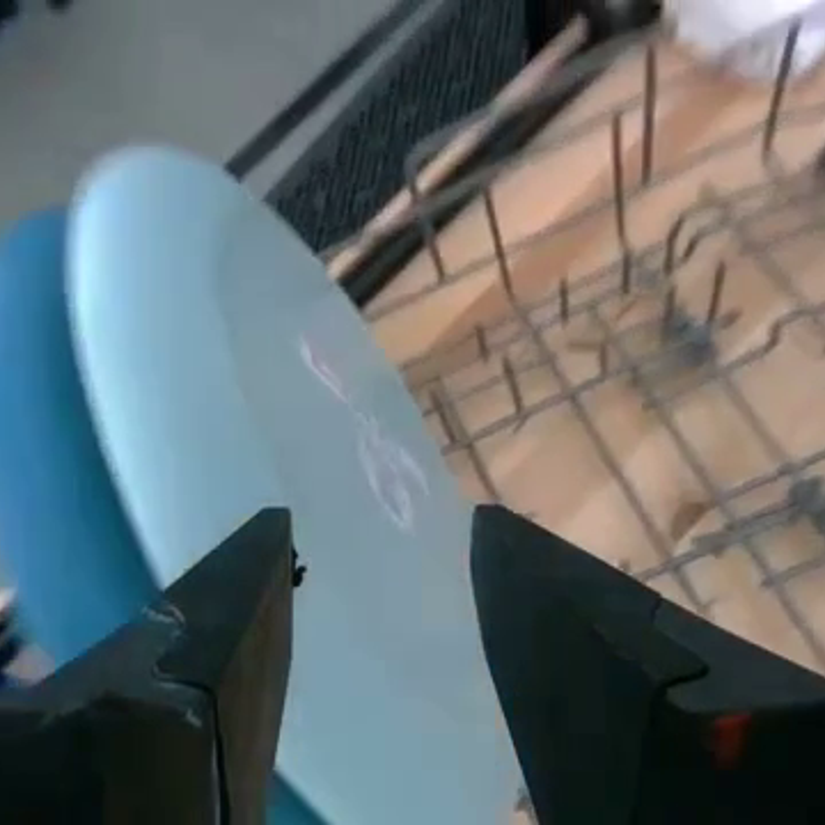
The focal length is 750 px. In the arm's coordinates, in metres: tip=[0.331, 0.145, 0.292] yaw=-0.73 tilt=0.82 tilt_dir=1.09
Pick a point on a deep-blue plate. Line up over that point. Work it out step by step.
Deep-blue plate: pixel (40, 470)
Going straight down, the gripper lands at: (493, 702)
Error right in the picture: about -0.078 m
Error up in the picture: about 0.029 m
Picture right, in the arm's axes = (cos(yaw), sin(yaw)) = (cos(-0.73), sin(-0.73)) = (0.745, -0.667)
Picture up, in the arm's axes = (-sin(yaw), cos(yaw)) = (0.667, 0.745)
Move = error right * picture right + error up * picture up = -0.078 * (0.745, -0.667) + 0.029 * (0.667, 0.745) = (-0.039, 0.074) m
New position = tip + move = (0.331, 0.145) + (-0.039, 0.074) = (0.292, 0.219) m
Length of the move = sqrt((-0.039)^2 + 0.074^2) = 0.084 m
Lined up before the move (within 0.02 m)? 0.084 >= 0.02, so no
